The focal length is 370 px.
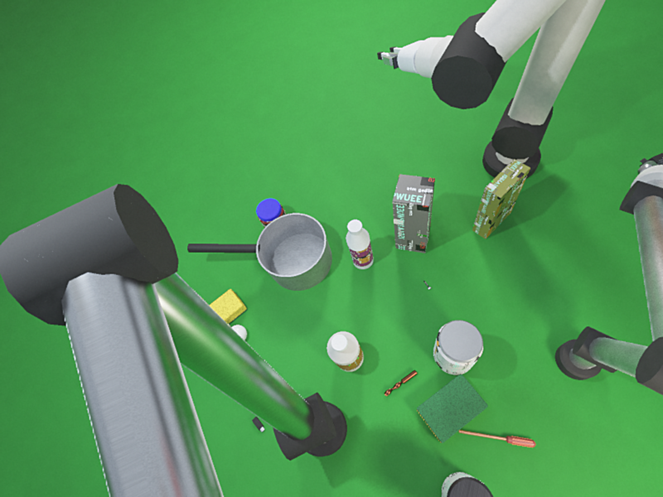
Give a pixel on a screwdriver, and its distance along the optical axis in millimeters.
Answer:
(508, 439), 687 millimeters

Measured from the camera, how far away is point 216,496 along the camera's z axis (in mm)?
231

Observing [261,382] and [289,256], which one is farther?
[289,256]

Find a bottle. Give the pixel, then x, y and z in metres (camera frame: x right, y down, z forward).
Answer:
(345, 351), at (0.026, 0.198, 0.711)

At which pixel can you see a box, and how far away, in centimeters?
(500, 198), 74.3 centimeters

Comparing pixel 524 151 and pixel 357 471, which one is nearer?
pixel 357 471

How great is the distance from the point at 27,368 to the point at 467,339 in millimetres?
1084

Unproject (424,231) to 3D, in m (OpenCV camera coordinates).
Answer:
(0.205, -0.037, 0.811)

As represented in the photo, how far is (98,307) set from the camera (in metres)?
0.238

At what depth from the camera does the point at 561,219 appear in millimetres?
879

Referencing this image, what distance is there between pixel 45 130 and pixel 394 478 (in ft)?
5.513

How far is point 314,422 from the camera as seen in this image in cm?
58.9

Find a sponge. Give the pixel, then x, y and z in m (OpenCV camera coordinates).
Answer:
(229, 306), at (-0.247, 0.141, 0.893)

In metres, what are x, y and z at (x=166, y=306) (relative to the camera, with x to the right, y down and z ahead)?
(-0.136, 0.047, 0.304)

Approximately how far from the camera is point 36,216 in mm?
1214

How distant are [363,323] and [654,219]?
0.551m

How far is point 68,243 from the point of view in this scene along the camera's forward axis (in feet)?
0.788

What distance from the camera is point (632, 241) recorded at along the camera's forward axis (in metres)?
0.824

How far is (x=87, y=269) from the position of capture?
24.3 centimetres

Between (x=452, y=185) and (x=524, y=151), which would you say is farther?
(x=452, y=185)

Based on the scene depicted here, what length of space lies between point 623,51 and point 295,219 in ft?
3.544
